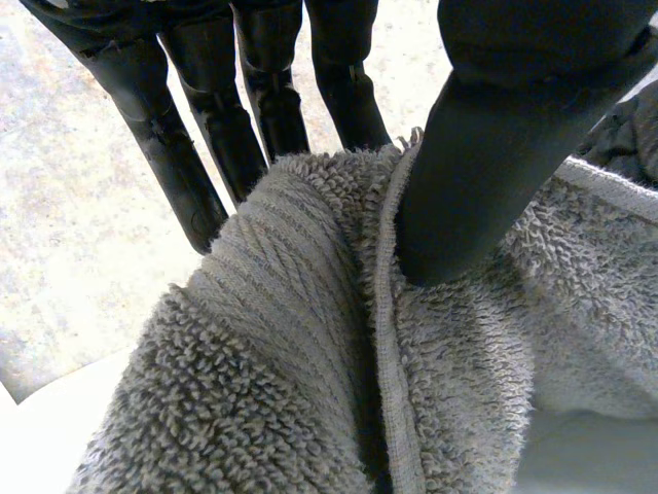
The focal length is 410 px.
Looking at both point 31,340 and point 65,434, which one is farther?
point 31,340

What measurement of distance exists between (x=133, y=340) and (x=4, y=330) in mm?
182

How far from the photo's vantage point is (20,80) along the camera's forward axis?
0.566 meters

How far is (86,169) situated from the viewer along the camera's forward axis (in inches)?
24.11

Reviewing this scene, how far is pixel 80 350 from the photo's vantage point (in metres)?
0.655

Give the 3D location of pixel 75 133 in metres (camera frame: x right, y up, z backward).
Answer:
(-0.381, 0.175, -0.599)

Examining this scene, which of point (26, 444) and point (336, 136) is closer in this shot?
point (26, 444)

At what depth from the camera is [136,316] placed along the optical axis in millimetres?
672

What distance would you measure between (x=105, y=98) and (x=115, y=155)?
0.279ft

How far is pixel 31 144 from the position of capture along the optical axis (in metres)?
0.584

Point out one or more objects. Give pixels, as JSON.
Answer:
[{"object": "grey terry-cloth towel", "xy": [279, 340]}]

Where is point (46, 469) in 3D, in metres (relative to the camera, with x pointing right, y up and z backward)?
(-0.287, -0.222, -0.405)

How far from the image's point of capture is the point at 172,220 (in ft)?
2.178

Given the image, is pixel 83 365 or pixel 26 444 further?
pixel 83 365

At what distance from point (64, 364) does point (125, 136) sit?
1.255ft

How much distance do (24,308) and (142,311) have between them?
169 mm

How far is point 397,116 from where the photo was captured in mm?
761

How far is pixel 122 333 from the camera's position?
2.201 feet
